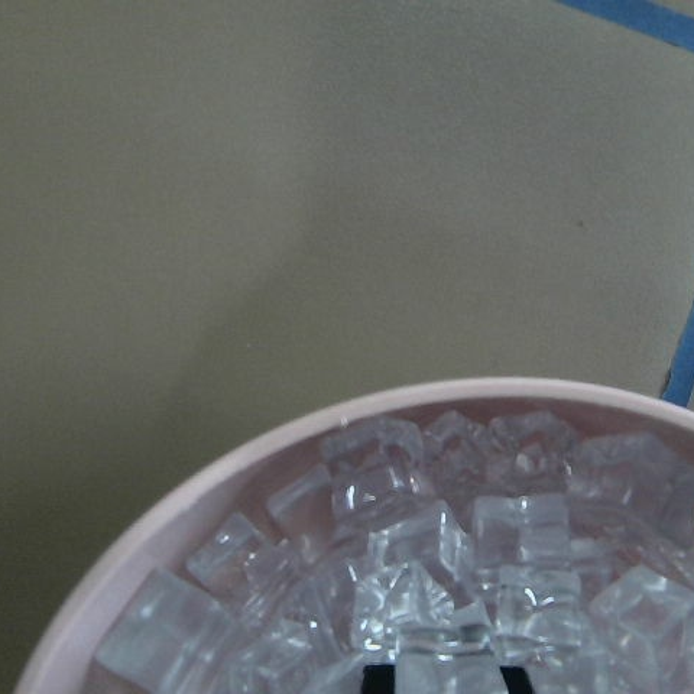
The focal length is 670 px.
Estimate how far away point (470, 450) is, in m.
0.181
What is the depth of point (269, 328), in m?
0.217
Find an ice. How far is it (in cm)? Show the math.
Pixel: (467, 665)
Endpoints: (398, 660), (495, 660)
Size in pixels = 495 - 398 = 97 px
Real size ≈ 2.2 cm
Distance from the camera = focal length × real size / size in pixels = 670 × 2.2 / 97 = 15.2 cm
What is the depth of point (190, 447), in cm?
21.9
